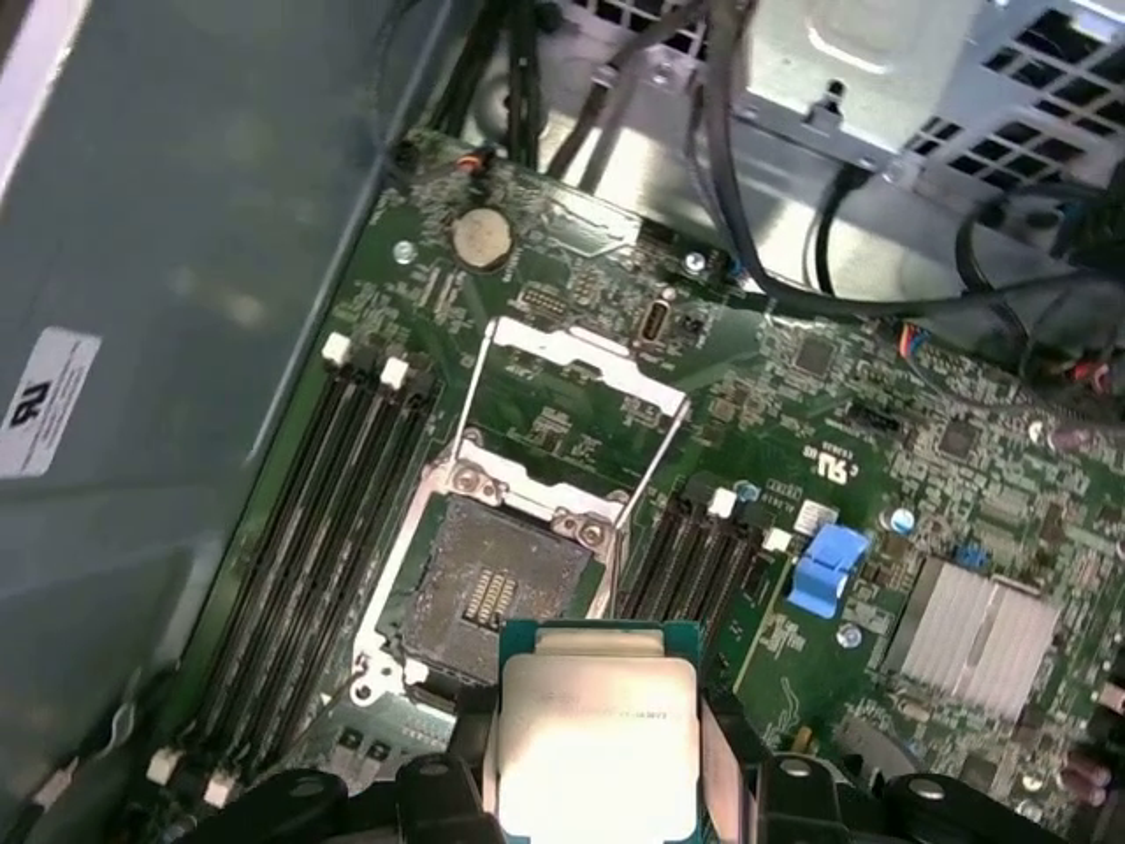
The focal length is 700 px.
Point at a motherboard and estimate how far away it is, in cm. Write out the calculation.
Location: (545, 421)
Edges: (261, 475), (1070, 808)
Size in the image = √((1070 - 261)² + (808 - 475)²) = 875 px
Physical size ≈ 30.4 cm
Distance from the camera = focal length · physical size / size in the image = 700 · 30.4 / 875 = 24.3 cm
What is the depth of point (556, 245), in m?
0.243
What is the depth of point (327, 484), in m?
0.238
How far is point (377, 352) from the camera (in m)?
0.224
